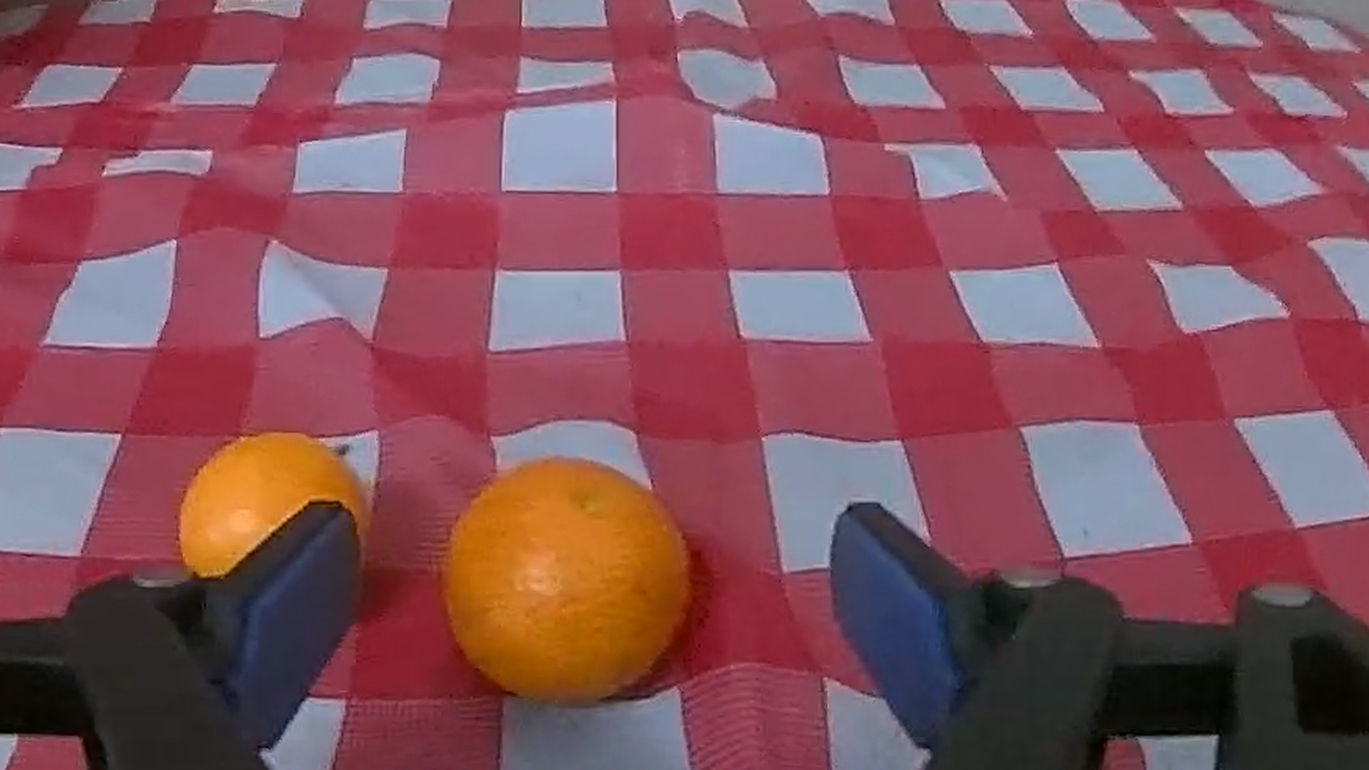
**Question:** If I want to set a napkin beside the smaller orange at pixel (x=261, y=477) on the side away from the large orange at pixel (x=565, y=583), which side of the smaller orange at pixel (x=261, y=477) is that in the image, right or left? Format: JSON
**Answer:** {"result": "left"}

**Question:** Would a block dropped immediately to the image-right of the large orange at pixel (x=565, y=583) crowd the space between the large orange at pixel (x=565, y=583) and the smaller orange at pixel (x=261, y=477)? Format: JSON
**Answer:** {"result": "no"}

